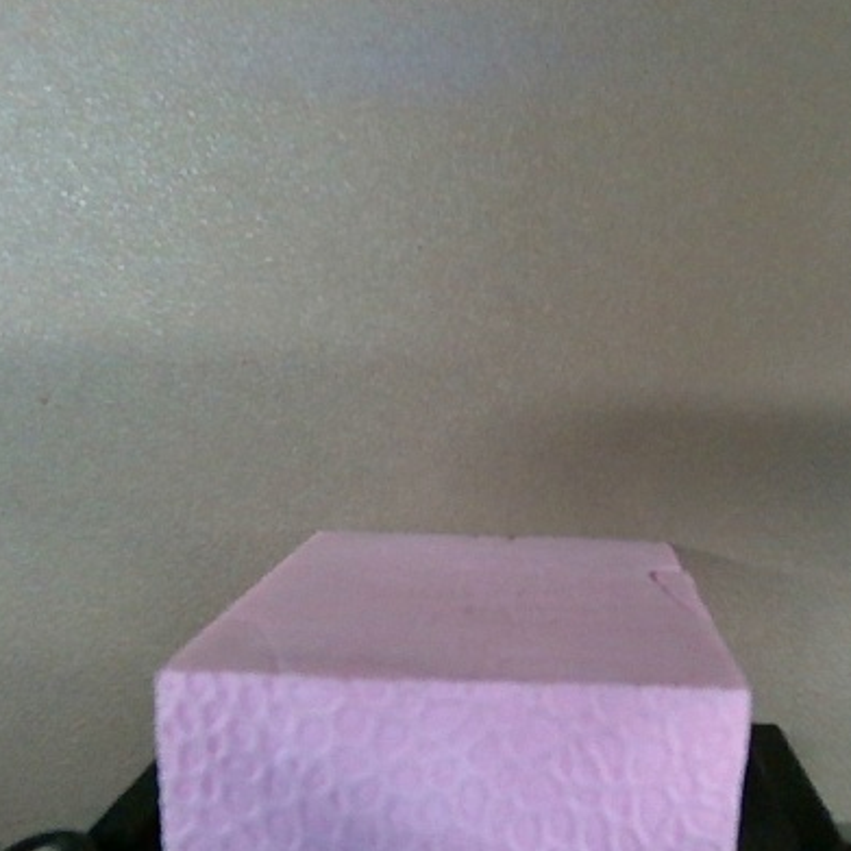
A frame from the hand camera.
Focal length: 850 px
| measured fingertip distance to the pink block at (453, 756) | 80 millimeters |
